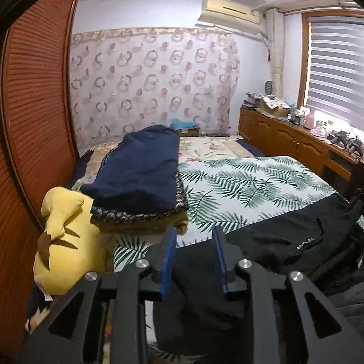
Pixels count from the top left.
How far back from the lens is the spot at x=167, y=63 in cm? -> 176.9 centimetres.
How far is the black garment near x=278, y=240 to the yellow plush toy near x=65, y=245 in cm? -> 50.9 centimetres.
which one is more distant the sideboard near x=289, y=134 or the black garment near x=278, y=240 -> The sideboard.
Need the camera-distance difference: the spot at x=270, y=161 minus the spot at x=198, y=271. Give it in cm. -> 35.8 centimetres.
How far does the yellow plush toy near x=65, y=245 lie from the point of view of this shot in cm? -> 35.8 centimetres.
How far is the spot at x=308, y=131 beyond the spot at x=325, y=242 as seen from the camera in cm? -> 110.4 centimetres.
